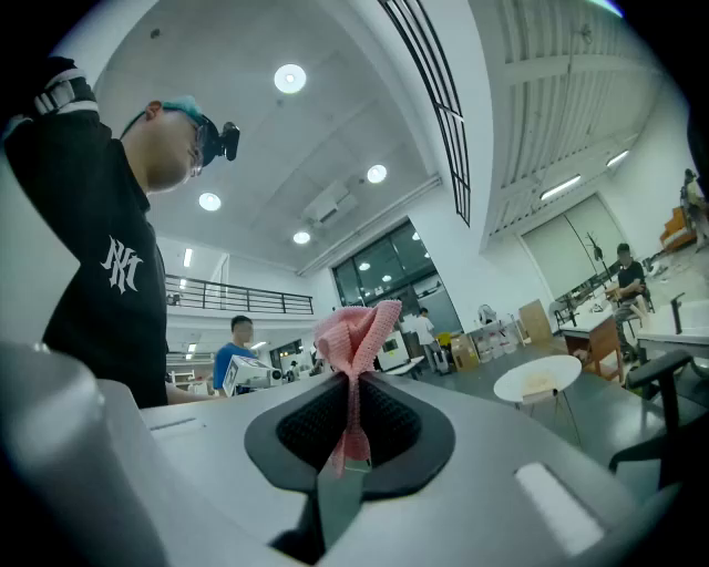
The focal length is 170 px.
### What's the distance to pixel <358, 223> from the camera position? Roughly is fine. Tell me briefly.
Pixel <358, 223> has a depth from the camera of 652 cm.

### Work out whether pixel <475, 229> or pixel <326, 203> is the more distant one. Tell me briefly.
As for pixel <475, 229> and pixel <326, 203>, the farther away is pixel <326, 203>.

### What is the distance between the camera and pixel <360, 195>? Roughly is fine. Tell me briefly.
From where the picture was taken, pixel <360, 195> is about 550 cm away.

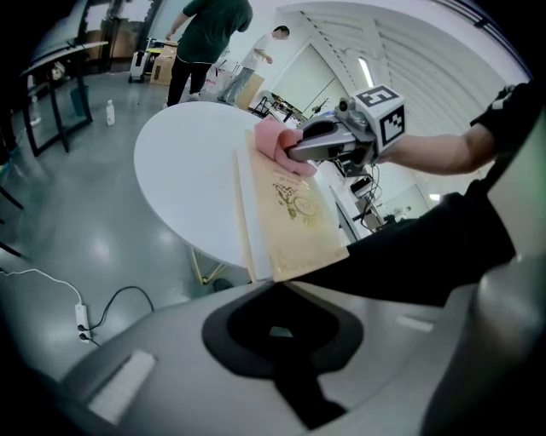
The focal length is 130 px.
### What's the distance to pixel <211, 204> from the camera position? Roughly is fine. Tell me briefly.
Pixel <211, 204> has a depth from the camera of 15 cm.

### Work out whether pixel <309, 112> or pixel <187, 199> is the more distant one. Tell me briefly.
As for pixel <309, 112> and pixel <187, 199>, the farther away is pixel <309, 112>.

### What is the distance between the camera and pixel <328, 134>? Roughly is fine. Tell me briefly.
From where the picture was taken, pixel <328, 134> is about 17 cm away.

